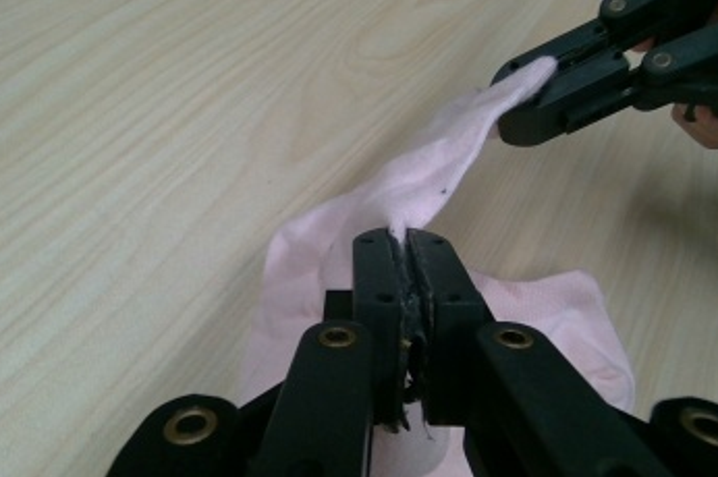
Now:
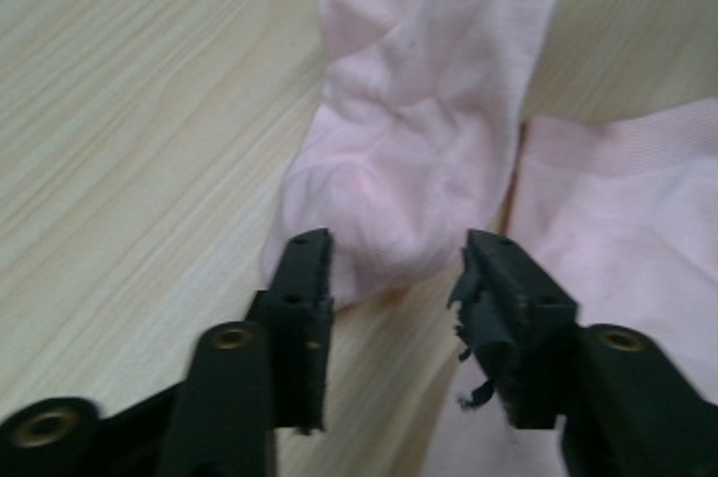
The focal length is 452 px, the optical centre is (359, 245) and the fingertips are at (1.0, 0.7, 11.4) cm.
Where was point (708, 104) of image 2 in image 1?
[575, 275]
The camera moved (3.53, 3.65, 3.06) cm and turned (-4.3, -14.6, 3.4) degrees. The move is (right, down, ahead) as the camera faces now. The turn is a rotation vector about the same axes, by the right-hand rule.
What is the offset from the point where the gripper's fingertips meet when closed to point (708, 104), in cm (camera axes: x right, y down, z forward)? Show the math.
Match in image 1: (575, 275)
Lens distortion: small
Without the rotation = (575, 275) rotated by (4.3, 14.6, -3.4) degrees = (740, 224)
Disparity in y = 224 - 104 = 120 px
Pixels from centre = 224 - 245 = -21 px
Depth = (focal length × move down - pixels from centre × move ahead) / disparity = (452 × 3.65 - (-21) × 3.06) / 120 = (1649.8 - (-64.26)) / 120 = 1714.06 / 120 = 14.3 cm
Right of the camera ≈ 11.2 cm
Down from the camera ≈ -4.5 cm
Offset = (right, down, depth) - fingertips = (11.2, -4.5, 14.3) - (1.0, 0.7, 11.4) = (10.2, -5.2, 2.9) cm
Between the fingers? no
